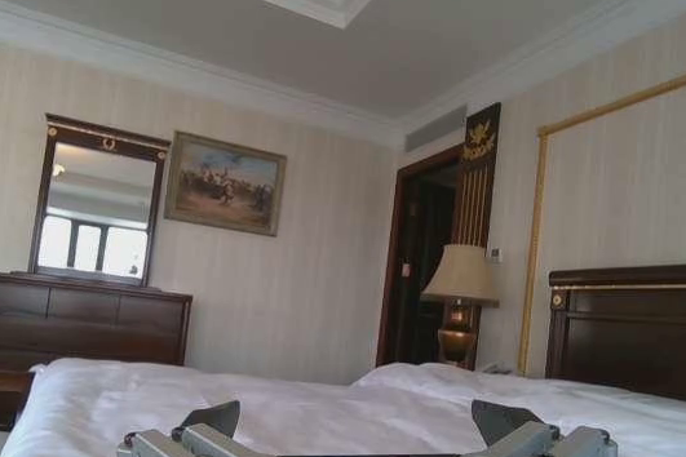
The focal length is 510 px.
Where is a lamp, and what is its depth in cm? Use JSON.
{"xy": [461, 289], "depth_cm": 271.1}
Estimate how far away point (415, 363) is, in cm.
398.2
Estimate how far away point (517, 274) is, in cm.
279.3
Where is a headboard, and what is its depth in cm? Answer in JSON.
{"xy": [645, 328], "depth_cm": 207.1}
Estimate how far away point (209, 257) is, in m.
3.561
